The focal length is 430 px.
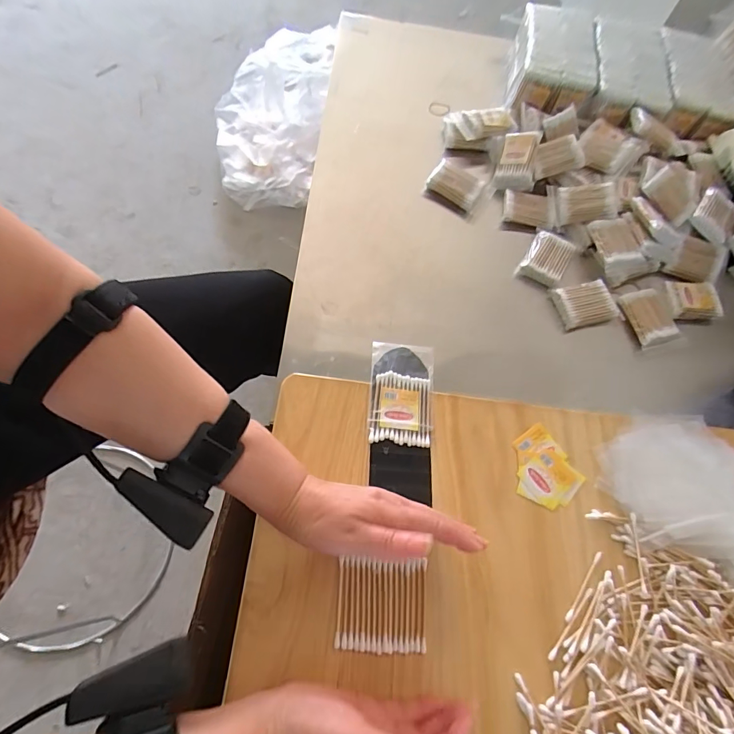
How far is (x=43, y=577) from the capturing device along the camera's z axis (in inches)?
30.70

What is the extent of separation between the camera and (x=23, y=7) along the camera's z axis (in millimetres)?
1236

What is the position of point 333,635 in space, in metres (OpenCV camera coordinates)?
(-0.027, 0.221, 0.356)

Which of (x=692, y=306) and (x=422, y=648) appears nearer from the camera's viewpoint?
(x=422, y=648)

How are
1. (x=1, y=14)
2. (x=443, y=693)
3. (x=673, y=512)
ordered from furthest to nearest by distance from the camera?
(x=1, y=14)
(x=673, y=512)
(x=443, y=693)

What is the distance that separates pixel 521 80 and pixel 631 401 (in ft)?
1.799

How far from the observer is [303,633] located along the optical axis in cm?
35.5

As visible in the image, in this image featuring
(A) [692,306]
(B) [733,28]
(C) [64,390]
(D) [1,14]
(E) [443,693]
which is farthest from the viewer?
(D) [1,14]

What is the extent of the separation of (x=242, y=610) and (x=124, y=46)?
1593mm

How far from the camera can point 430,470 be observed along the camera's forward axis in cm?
42.2

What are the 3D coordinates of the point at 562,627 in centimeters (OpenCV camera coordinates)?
(16.9, 22.5, 37.5)

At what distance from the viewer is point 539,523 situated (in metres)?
0.415

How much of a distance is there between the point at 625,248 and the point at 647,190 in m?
0.101

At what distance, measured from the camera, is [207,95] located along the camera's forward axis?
1.261 metres

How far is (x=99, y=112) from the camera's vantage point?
1.178 m

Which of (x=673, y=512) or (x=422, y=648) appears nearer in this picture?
(x=422, y=648)

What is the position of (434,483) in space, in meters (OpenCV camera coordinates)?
(0.065, 0.112, 0.418)

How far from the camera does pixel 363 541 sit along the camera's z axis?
1.017 feet

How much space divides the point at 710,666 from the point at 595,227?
51.6 centimetres

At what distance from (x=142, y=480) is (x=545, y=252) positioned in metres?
0.557

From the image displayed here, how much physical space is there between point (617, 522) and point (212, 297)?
520 millimetres

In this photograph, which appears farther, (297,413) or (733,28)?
(733,28)

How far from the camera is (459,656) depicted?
0.360 metres
